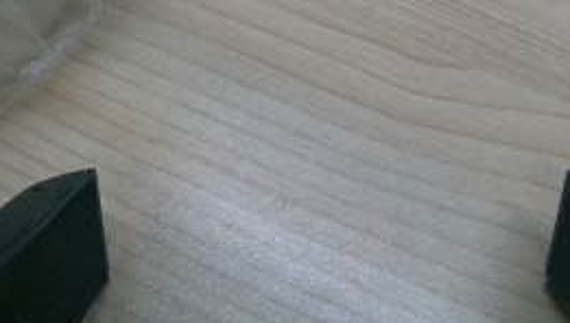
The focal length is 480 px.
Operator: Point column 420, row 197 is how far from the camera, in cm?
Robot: 11 centimetres
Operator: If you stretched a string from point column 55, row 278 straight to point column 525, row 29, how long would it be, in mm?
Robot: 122 millimetres
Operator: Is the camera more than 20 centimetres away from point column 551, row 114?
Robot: no
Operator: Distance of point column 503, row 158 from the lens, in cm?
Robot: 11 centimetres
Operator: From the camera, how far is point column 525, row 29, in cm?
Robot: 12 centimetres
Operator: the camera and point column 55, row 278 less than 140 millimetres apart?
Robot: yes
